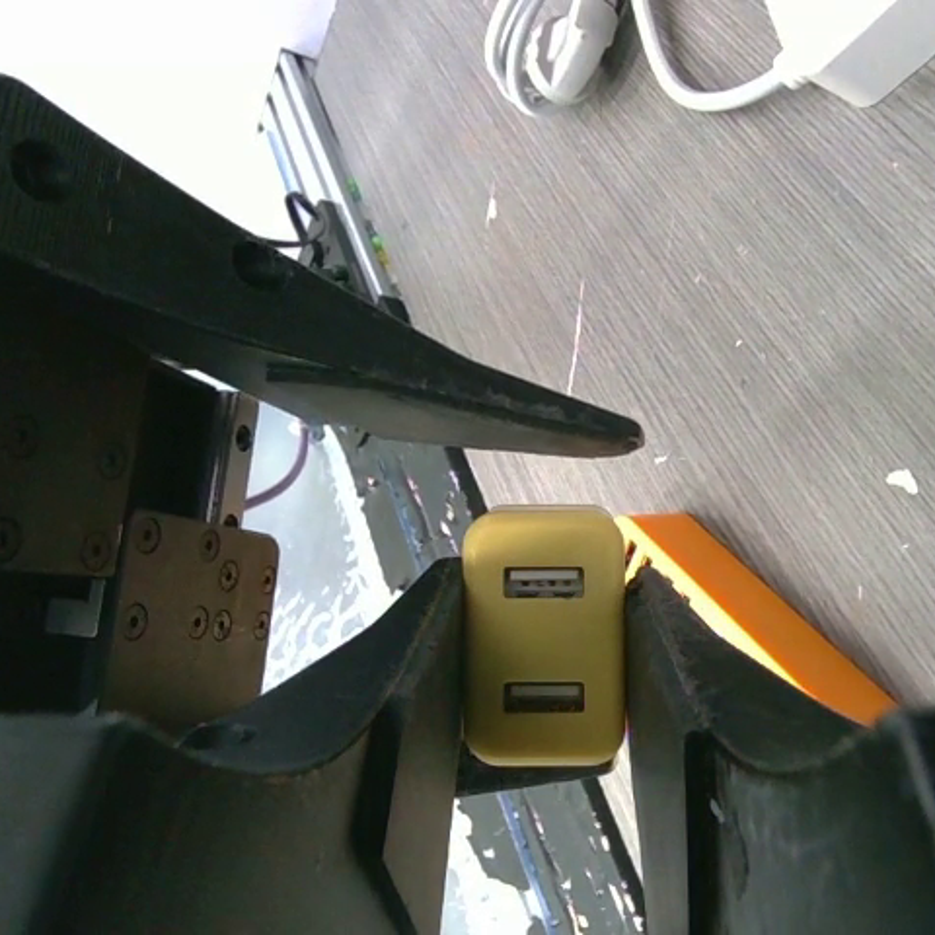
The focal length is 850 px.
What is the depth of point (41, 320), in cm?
11.9
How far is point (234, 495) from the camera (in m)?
0.18
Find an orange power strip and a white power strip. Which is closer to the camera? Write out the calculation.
Orange power strip: pixel (723, 589), depth ~ 28.1 cm
White power strip: pixel (860, 43), depth ~ 23.7 cm
Depths: 23.7 < 28.1
Closer: white power strip
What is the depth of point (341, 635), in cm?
58.3
